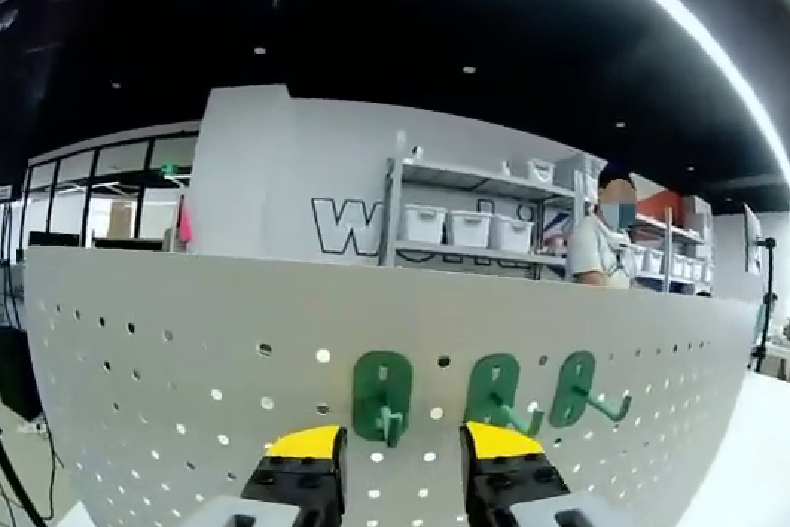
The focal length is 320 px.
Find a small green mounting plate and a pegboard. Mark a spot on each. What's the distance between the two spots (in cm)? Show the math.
Small green mounting plate: pixel (383, 384), depth ≈ 13.0 cm
Pegboard: pixel (177, 362), depth ≈ 11.8 cm
Gap across the image ≈ 9.8 cm
Depth gap = 13.0 - 11.8 = 1.2 cm
Distance = √(gap across the image² + depth gap²) = √(9.8² + 1.2²) = 9.9 cm
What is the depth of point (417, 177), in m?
2.379
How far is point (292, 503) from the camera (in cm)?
6.3
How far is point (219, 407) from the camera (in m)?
0.122
